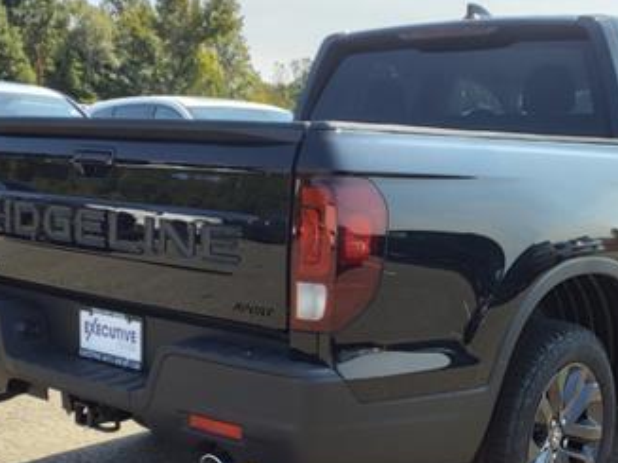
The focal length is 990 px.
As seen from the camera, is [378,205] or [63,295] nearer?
[378,205]

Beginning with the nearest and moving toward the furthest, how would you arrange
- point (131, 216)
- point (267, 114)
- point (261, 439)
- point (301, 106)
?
point (261, 439), point (131, 216), point (301, 106), point (267, 114)

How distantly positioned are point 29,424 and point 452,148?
301cm

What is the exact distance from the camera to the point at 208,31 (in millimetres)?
61166

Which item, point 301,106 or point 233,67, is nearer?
point 301,106

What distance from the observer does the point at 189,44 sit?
61.6 meters

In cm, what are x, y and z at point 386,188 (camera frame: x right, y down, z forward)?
(21, -11, 263)

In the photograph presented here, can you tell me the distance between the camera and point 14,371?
11.1 feet

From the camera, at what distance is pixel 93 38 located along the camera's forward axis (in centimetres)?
6881

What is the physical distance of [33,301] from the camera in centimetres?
357

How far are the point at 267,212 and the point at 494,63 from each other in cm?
191

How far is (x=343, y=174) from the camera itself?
2.56 metres

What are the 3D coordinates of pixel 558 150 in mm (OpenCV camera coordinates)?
(828, -271, 3260)

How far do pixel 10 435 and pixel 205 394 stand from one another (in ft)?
7.97

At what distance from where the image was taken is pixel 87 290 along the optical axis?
10.9 feet

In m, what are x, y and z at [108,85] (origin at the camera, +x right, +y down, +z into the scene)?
(-12.88, -9.36, 66.56)

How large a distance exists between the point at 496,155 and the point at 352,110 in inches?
71.4

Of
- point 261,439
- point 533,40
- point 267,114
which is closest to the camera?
point 261,439

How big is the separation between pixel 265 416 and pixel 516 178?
1074 millimetres

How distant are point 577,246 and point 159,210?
52.8 inches

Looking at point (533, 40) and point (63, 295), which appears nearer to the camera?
point (63, 295)

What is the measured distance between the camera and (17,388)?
11.5 feet

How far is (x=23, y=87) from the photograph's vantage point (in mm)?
9521
